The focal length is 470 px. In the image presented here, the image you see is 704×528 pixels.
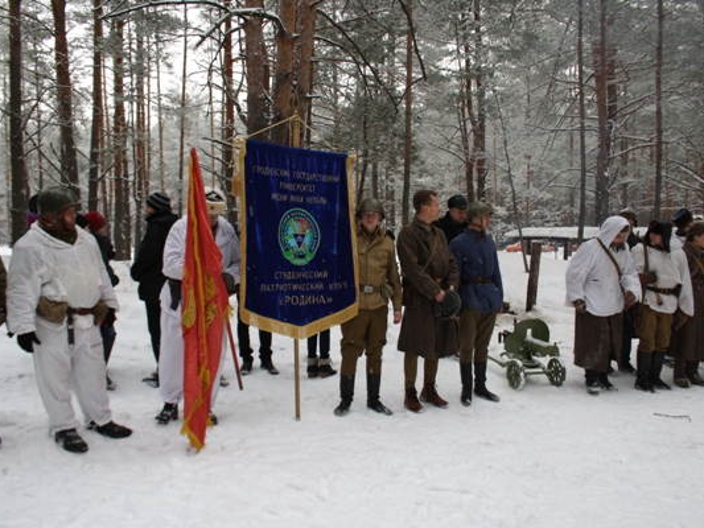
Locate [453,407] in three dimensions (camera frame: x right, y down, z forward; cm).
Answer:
(111, 157, 519)

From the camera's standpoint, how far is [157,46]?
20782 millimetres

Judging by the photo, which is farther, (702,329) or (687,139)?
(687,139)

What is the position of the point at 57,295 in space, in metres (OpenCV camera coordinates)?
(-2.28, 0.24, 3.57)

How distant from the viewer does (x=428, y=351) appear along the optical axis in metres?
4.95

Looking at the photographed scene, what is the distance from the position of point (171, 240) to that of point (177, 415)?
1629 millimetres

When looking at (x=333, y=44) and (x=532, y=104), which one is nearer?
(x=333, y=44)

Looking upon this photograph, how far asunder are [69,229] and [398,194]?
2581 cm

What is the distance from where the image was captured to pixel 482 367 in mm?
5623

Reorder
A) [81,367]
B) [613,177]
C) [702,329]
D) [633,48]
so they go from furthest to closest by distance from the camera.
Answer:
[613,177] → [633,48] → [702,329] → [81,367]

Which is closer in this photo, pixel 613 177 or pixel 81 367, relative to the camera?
pixel 81 367

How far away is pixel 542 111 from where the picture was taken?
19285 millimetres

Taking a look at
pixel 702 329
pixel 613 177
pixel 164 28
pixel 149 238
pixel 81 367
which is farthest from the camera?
pixel 613 177

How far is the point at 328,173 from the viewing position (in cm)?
487

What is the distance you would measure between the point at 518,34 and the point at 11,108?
50.3 feet

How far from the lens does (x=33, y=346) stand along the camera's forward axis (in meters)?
3.56

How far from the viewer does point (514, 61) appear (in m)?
18.0

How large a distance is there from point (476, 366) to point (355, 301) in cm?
187

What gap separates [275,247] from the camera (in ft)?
14.7

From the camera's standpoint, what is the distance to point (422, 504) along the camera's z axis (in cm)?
309

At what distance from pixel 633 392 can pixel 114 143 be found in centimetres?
1721

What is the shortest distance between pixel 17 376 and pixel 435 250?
492cm

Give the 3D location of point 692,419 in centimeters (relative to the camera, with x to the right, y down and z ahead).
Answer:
(363, 165, 511)
